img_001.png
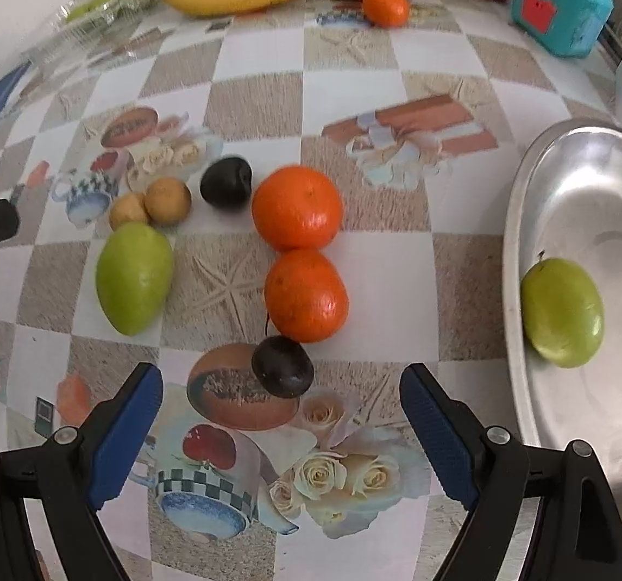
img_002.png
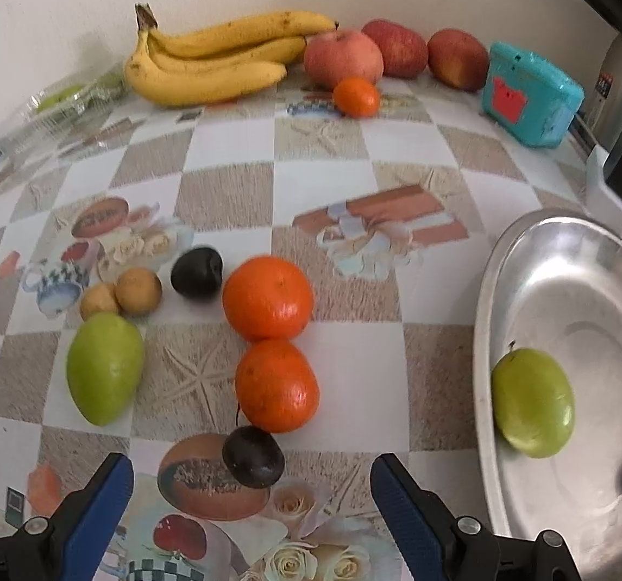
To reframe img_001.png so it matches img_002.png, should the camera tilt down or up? up
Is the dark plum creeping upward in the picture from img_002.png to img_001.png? yes
